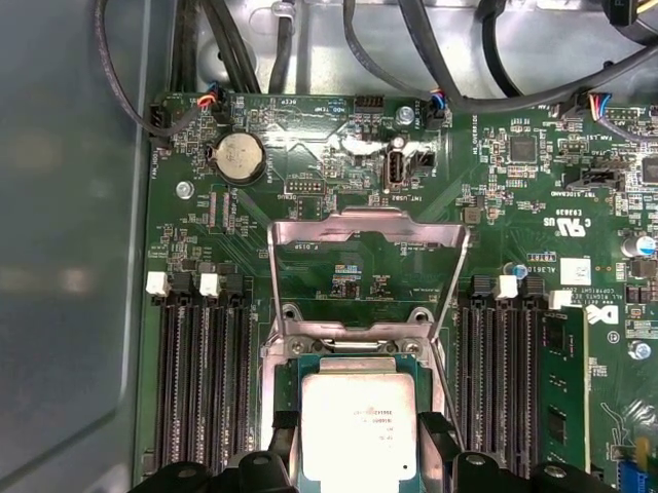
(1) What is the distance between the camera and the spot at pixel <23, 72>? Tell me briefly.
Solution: 10.5 cm or so.
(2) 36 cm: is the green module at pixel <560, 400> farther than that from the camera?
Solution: nope
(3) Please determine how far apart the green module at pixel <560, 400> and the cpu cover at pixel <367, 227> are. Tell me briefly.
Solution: Looks like 9.9 cm.
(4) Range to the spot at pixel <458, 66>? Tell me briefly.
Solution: 19.3 cm.
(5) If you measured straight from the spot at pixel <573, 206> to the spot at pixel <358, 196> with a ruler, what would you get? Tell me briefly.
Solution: My estimate is 9.3 cm.
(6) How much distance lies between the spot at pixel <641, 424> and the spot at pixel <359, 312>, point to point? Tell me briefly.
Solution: Estimated: 12.7 cm.
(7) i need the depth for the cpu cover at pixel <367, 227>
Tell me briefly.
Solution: I'd say 17.4 cm.
